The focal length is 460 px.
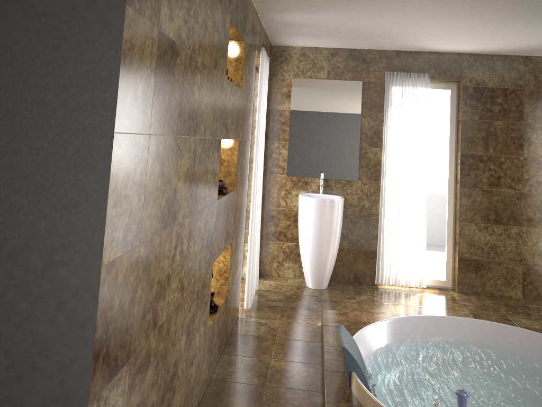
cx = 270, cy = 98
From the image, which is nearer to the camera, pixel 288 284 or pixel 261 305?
pixel 261 305

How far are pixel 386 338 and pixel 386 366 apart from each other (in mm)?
352

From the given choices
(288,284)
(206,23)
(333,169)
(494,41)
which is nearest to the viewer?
(206,23)

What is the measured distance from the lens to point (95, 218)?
123cm

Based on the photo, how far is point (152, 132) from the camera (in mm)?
1541

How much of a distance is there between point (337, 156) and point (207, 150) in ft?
9.26

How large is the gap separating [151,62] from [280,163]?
143 inches

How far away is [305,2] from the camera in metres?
3.50

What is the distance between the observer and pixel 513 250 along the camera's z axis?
468 cm

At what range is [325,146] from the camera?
16.3ft

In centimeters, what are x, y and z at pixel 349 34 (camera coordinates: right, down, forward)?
(76, -61, 442)

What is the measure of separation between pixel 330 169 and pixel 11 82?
13.0 feet

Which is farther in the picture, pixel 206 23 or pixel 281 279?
pixel 281 279

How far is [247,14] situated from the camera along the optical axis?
3385 mm

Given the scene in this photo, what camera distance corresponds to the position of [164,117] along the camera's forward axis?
1.66 metres

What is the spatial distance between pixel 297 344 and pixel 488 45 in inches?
128

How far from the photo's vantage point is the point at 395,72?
4934 mm

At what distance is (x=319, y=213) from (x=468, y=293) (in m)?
1.79

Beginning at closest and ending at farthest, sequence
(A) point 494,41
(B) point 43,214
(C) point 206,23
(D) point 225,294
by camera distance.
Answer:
1. (B) point 43,214
2. (C) point 206,23
3. (D) point 225,294
4. (A) point 494,41

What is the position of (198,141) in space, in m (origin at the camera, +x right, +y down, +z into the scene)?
(-0.34, 0.20, 2.15)

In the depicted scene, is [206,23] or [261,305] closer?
[206,23]

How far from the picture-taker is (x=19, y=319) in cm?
123

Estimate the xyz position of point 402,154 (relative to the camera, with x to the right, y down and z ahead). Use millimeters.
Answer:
(1392, 596, 4843)
